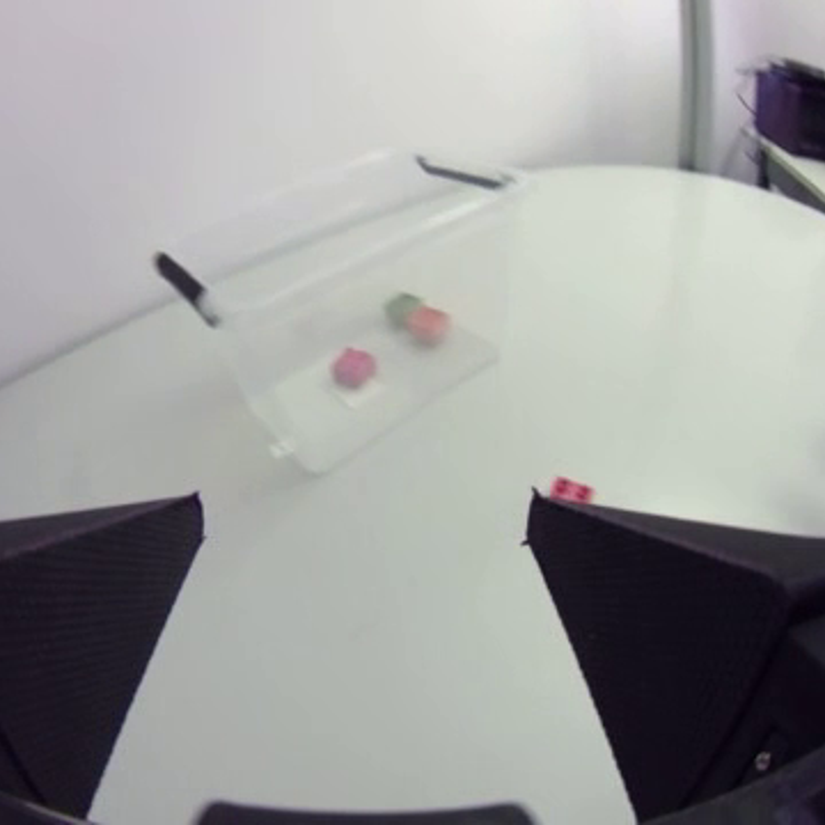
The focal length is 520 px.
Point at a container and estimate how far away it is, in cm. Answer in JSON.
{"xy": [393, 248], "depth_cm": 32.7}
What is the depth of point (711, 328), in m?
0.475
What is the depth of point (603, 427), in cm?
40.4
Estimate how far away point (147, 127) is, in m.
0.576
